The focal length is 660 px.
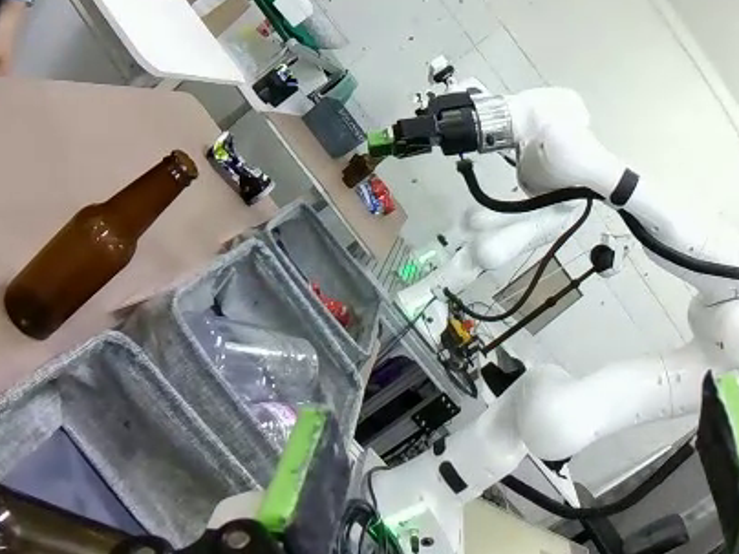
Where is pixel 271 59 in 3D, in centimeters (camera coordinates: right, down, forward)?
(-34.3, -74.5, 218.2)

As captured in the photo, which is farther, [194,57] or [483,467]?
[194,57]

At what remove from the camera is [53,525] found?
1.055 feet

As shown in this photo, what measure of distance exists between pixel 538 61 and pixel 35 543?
10.747ft

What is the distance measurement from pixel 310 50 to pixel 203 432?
1.974 m

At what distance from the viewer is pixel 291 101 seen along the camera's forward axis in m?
2.368

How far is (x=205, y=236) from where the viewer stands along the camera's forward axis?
87.2 cm

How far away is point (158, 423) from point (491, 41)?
3.079 metres

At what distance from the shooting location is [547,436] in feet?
3.179

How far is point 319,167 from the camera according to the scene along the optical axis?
92.50 inches

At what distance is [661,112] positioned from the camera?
10.429 feet

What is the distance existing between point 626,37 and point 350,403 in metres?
3.060

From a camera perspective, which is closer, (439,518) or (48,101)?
(48,101)

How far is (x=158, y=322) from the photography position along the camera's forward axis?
19.72 inches

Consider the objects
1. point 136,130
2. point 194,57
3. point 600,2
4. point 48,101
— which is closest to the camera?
point 48,101

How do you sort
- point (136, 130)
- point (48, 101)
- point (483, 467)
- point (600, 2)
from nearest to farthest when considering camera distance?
point (48, 101)
point (136, 130)
point (483, 467)
point (600, 2)

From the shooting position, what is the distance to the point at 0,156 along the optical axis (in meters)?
0.564

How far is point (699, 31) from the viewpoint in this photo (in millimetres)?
2982

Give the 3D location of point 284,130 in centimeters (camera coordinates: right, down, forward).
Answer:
(-29.2, -49.5, 220.6)

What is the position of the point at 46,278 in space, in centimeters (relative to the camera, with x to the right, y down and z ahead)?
(-24.0, 0.4, 45.3)

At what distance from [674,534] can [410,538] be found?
191.1 cm

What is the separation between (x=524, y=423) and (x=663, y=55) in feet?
9.339

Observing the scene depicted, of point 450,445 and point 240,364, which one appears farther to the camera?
point 450,445
